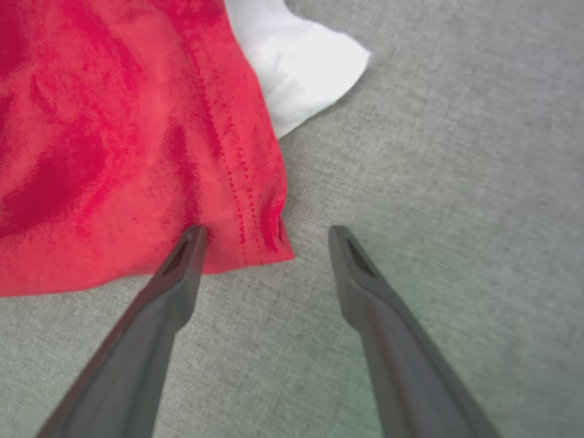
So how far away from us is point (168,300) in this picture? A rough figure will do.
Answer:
About 8cm.
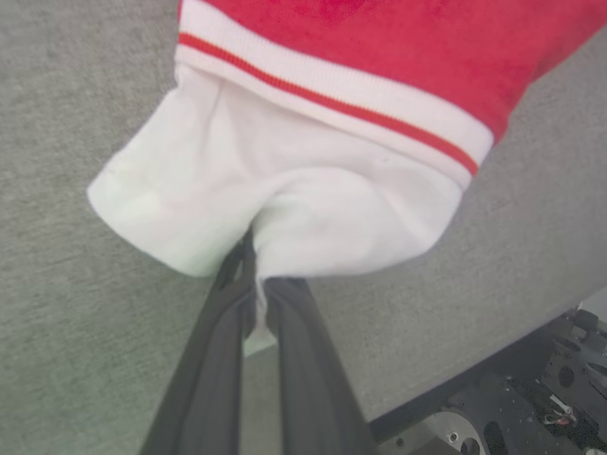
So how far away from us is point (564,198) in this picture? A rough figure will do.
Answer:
About 17cm.
